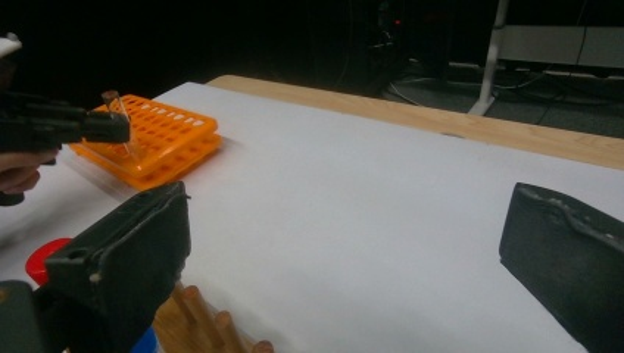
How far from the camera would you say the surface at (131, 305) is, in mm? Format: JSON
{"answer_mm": 64}

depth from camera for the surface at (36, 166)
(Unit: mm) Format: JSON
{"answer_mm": 312}

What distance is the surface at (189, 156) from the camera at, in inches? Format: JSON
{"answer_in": 16.0}

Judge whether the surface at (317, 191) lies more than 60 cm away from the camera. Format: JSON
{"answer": false}

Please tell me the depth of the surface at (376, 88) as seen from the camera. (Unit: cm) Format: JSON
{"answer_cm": 185.3}

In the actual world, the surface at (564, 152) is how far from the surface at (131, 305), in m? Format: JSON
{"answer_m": 0.454}

